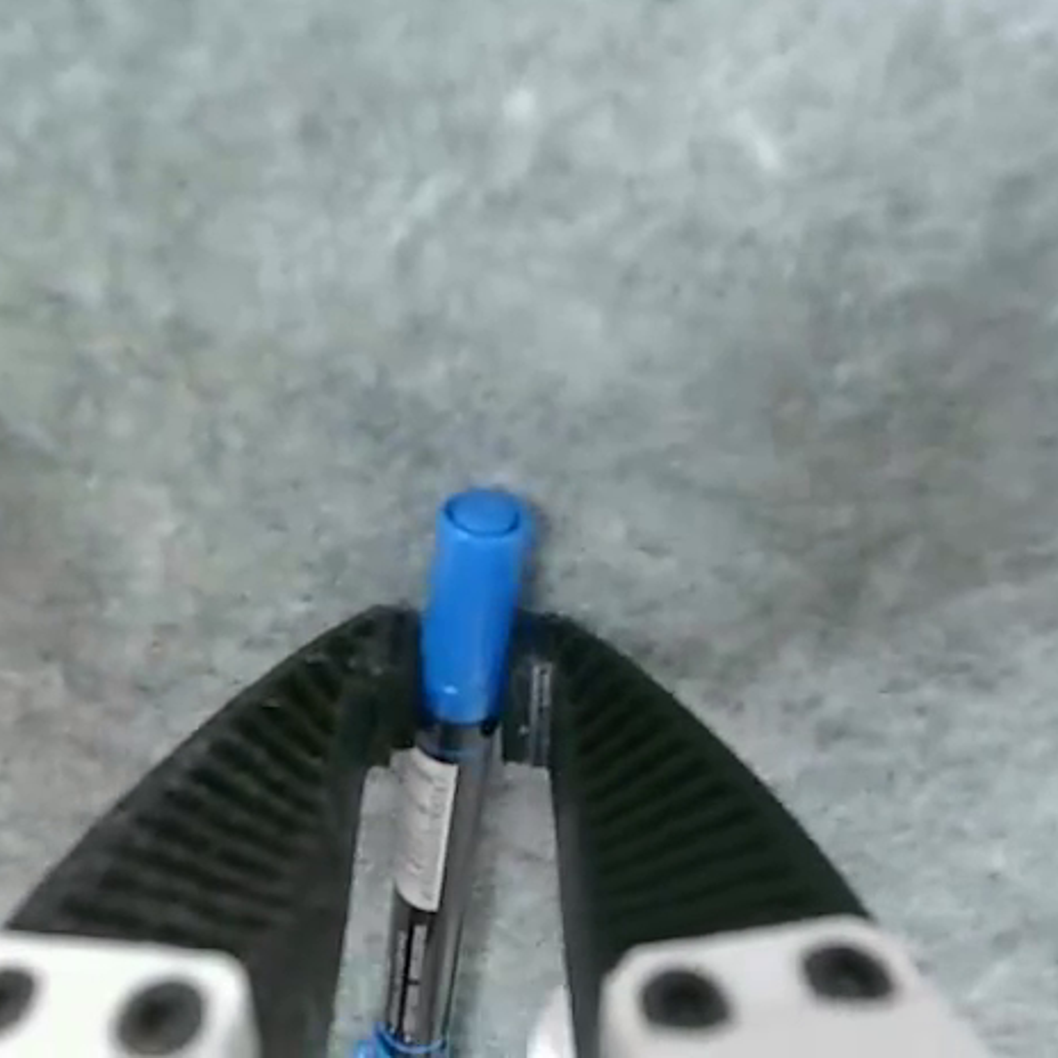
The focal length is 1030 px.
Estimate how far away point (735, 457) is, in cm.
11.1
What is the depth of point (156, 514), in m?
0.121
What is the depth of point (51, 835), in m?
0.157
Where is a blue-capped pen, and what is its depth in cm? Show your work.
Location: (475, 591)
Endpoints: (399, 766), (487, 780)
Size in pixels = √((487 - 399)² + (780 - 766)²) = 89 px
Actual size ≈ 1.1 cm
Depth = focal length × actual size / size in pixels = 1030 × 1.1 / 89 = 12.7 cm
